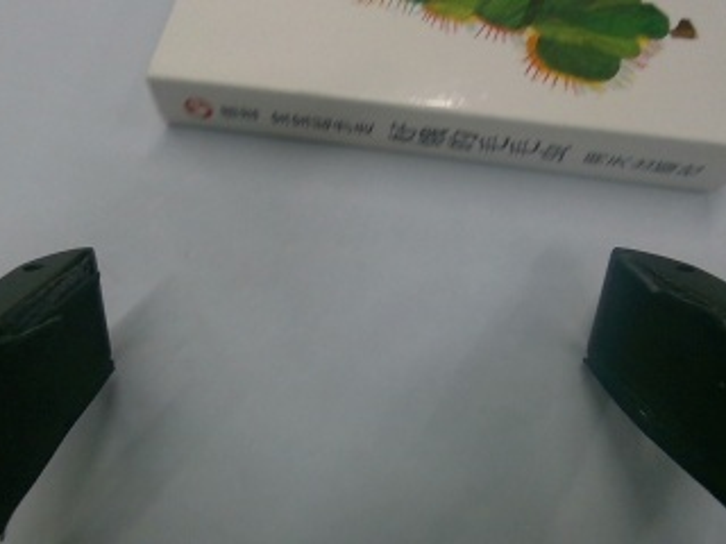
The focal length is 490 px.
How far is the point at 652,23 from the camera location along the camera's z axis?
0.399 feet

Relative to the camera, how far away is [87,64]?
0.411ft

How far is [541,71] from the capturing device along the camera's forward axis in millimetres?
113

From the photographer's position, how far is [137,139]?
0.117 metres

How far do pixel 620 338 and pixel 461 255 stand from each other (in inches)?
1.46

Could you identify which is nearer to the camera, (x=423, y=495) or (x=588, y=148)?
(x=423, y=495)

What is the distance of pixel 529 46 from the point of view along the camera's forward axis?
0.381ft

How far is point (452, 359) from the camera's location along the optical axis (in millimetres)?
101

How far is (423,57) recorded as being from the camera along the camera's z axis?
11.3 cm

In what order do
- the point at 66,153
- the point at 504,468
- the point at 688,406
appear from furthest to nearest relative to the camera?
the point at 66,153
the point at 504,468
the point at 688,406

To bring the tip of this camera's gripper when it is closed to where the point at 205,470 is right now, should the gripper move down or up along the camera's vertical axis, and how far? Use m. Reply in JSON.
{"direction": "down", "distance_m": 0.029}

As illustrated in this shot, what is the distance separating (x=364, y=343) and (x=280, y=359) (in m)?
0.017

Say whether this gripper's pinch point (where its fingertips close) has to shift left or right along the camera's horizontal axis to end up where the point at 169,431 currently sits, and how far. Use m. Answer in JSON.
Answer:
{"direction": "left", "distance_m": 0.036}

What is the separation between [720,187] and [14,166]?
16.6 cm

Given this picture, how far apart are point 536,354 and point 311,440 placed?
48 millimetres

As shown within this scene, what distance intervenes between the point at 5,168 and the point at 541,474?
136 millimetres

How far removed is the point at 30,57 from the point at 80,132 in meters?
0.032

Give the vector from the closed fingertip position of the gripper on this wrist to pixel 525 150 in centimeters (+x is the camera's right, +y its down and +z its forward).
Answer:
(3.8, -3.5, 0.2)

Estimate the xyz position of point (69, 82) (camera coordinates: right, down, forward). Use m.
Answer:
(-0.077, -0.050, 0.122)

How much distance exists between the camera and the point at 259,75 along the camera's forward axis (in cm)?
10.8

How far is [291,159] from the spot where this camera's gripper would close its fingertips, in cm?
3.8

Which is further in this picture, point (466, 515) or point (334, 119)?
point (334, 119)

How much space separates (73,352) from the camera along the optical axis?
0.071 metres

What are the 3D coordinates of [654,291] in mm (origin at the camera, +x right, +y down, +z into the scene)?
(41, 3, 73)

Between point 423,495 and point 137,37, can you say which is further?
point 137,37

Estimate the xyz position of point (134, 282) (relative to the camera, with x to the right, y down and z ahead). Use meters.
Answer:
(-0.049, 0.002, 0.102)

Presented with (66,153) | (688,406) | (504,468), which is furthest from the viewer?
(66,153)
